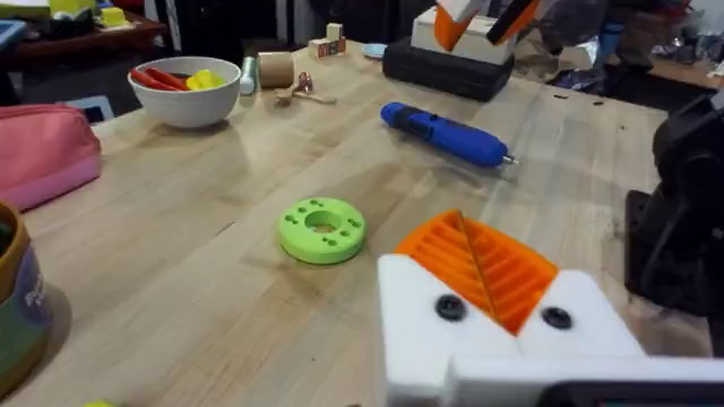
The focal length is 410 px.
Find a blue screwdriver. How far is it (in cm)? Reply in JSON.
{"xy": [445, 133], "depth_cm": 58.1}
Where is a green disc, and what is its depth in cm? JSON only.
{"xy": [322, 230], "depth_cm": 43.6}
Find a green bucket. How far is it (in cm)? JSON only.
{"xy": [17, 305], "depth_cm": 26.2}
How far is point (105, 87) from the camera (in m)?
2.843
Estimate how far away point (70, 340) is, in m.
0.317
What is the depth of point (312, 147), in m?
0.592
